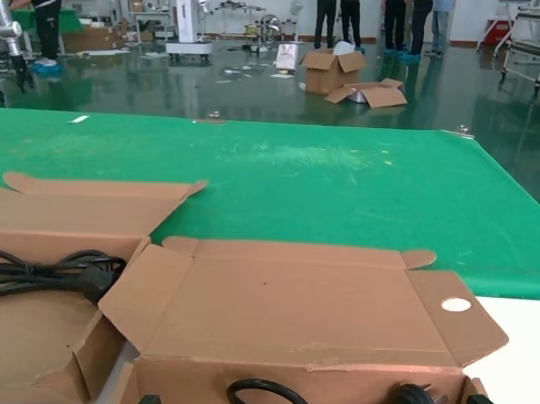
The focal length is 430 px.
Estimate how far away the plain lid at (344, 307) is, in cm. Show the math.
True size ≈ 31.9 cm
Edges: (107, 295), (488, 315)
Size in the image = √((488 - 107)² + (315 - 295)²) = 382 px
Distance from the camera = focal length × true size / size in the image = 430 × 31.9 / 382 = 35.9 cm
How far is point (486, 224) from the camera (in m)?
0.573
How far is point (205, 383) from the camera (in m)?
0.313
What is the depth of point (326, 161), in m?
0.754
